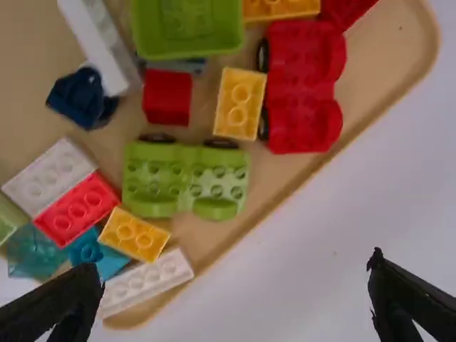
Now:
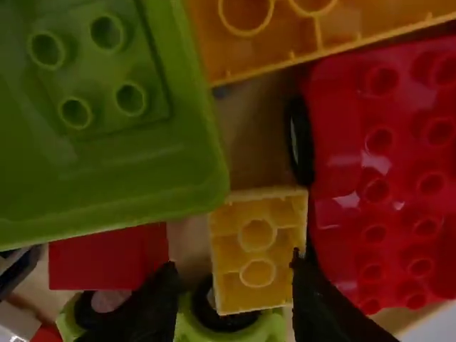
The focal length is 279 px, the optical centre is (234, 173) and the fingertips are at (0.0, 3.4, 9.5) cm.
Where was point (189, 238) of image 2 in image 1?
[200, 116]
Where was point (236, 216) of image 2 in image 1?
[233, 81]
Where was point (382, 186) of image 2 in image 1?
[296, 79]
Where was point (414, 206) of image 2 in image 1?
[307, 91]
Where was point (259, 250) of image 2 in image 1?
[240, 102]
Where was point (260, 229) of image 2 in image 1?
[243, 91]
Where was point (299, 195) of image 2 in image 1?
[262, 76]
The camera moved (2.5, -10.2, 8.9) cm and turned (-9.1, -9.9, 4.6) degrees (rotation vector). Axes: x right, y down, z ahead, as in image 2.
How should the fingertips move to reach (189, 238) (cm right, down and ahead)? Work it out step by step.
Same point in image 1: (200, 116)
Lens distortion: small
With the camera's turn undone = (200, 116) rotated by (9.1, 9.9, -4.6) degrees = (242, 70)
Disparity in y = 70 - 238 = -168 px
Pixels from centre = 70 - 173 = -103 px
Depth = (focal length * move down - pixels from centre * move ahead) / disparity = (279 * (-10.2) - (-103) * 8.9) / (-168) = (-2845.8 - (-916.7)) / (-168) = -1929.1 / (-168) = 11.5 cm
Right of the camera = (x - centre x) * depth / focal length = (189 - 234) * 11.5 / 279 = -1.9 cm
Down from the camera = (y - centre y) * depth / focal length = (238 - 173) * 11.5 / 279 = 2.7 cm
From the fingertips = (right, down, depth) - fingertips = (-1.9, 2.7, 11.5) - (0.0, 3.4, 9.5) = (-1.9, -0.7, 2.0) cm
Would the fingertips close on that exact spot? no
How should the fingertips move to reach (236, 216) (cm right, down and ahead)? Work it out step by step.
Same point in image 1: (233, 81)
Lens distortion: small
With the camera's turn undone = (233, 81) rotated by (9.1, 9.9, -4.6) degrees = (273, 25)
Disparity in y = 25 - 216 = -191 px
Pixels from centre = 25 - 173 = -148 px
Depth = (focal length * move down - pixels from centre * move ahead) / disparity = (279 * (-10.2) - (-148) * 8.9) / (-191) = (-2845.8 - (-1317.2)) / (-191) = -1528.6 / (-191) = 8.0 cm
Right of the camera = (x - centre x) * depth / focal length = (236 - 234) * 8.0 / 279 = 0.1 cm
Down from the camera = (y - centre y) * depth / focal length = (216 - 173) * 8.0 / 279 = 1.2 cm
From the fingertips = (right, down, depth) - fingertips = (0.1, 1.2, 8.0) - (0.0, 3.4, 9.5) = (0.1, -2.2, -1.5) cm
Would the fingertips close on that exact spot? no
